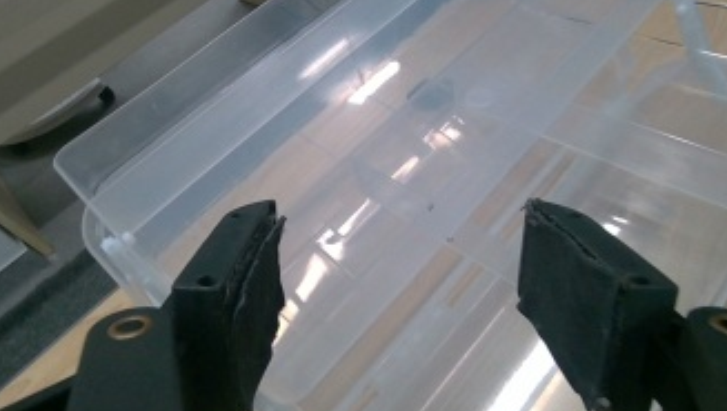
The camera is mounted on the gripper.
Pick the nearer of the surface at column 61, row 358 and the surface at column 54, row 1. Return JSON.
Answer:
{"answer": "surface at column 61, row 358"}
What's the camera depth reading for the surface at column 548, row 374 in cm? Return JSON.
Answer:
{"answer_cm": 29.3}
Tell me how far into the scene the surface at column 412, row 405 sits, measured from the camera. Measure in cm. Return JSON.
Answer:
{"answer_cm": 29.9}
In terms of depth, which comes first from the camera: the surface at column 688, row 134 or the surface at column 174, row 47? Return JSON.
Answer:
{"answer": "surface at column 688, row 134"}
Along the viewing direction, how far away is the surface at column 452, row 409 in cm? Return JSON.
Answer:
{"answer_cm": 29.2}
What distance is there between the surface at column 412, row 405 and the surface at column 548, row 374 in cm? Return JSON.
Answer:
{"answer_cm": 8.4}
